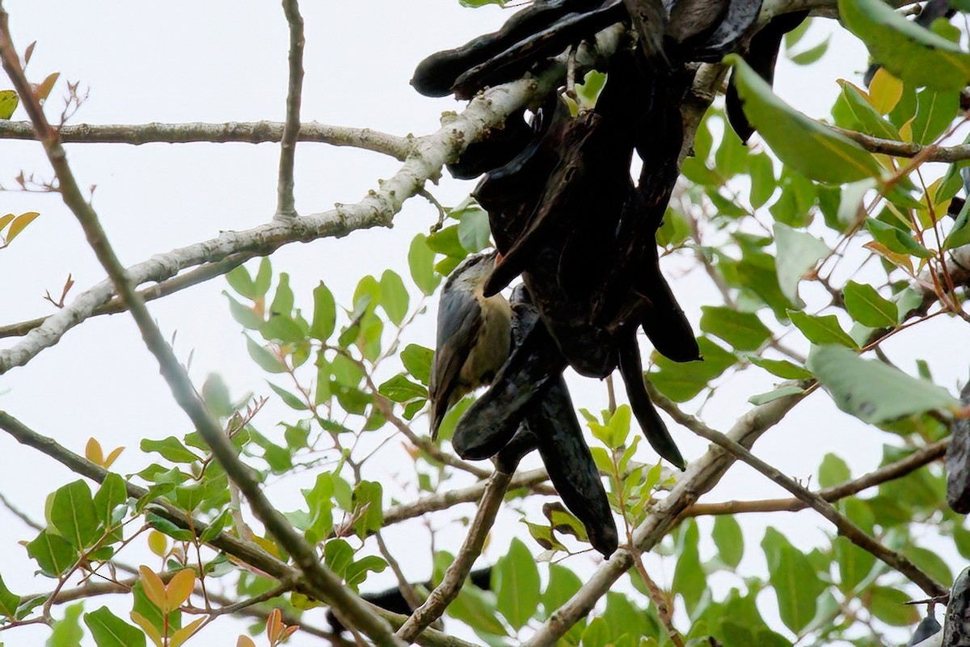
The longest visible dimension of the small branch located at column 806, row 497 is 0.250 m.
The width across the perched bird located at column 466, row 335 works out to 0.054 m.
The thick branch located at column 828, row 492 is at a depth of 1.154 m.
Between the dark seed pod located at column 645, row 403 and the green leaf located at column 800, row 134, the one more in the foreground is the green leaf.
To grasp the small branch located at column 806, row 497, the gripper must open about 0.007 m.
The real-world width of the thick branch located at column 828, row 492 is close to 0.010 m.
